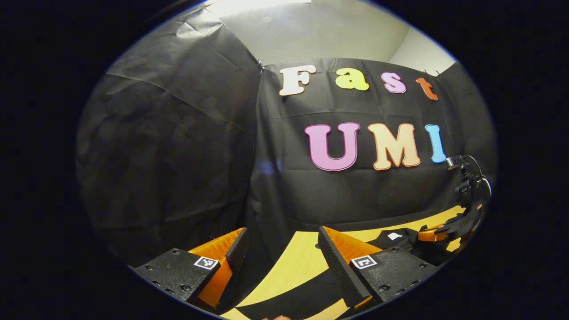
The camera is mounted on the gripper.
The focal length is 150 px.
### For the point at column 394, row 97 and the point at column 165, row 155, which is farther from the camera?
The point at column 394, row 97.

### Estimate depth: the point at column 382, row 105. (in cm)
65.7 centimeters.

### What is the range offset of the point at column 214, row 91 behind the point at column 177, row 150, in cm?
14.6 centimeters.

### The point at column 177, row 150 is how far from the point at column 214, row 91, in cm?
32.7 centimeters.

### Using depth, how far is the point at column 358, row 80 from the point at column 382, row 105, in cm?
26.0 centimeters.

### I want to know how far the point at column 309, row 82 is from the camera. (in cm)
82.2 centimeters.

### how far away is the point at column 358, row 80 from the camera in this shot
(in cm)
71.0 centimeters.

